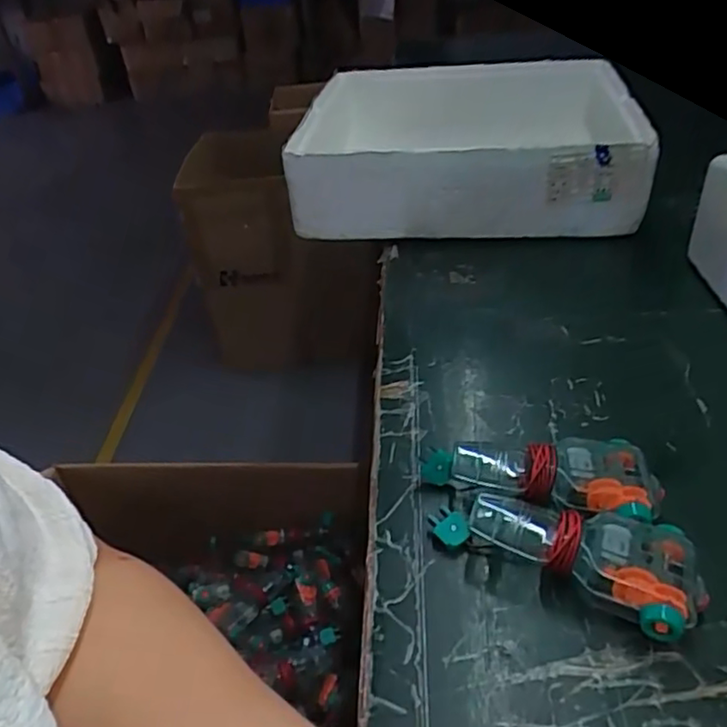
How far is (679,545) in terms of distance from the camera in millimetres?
349

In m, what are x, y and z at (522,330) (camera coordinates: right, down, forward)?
(0.138, -0.029, 0.546)

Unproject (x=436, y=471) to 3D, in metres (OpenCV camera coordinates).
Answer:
(0.049, 0.072, 0.419)

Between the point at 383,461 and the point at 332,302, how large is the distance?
1.22 m

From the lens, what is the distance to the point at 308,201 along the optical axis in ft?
2.27

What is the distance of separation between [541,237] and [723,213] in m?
0.17

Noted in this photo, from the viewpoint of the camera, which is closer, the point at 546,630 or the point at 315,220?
the point at 546,630

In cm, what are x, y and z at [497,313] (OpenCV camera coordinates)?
(12.1, -4.6, 56.7)

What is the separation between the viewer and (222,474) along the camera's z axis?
932 mm

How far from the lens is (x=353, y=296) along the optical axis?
159.7 cm

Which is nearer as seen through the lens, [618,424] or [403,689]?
[403,689]

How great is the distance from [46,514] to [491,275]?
461 mm

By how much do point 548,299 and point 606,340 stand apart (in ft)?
0.24

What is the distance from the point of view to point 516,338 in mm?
539

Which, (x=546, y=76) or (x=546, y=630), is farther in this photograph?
(x=546, y=76)

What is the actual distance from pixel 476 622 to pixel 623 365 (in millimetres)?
258

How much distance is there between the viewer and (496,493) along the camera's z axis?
0.39 m

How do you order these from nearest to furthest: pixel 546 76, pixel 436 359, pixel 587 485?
pixel 587 485
pixel 436 359
pixel 546 76

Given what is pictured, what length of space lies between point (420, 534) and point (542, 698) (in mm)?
115

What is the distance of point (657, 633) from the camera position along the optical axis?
1.051ft

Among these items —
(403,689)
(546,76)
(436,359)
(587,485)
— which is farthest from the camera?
(546,76)

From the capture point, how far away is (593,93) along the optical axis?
0.89 meters

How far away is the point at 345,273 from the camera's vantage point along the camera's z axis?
1500 millimetres
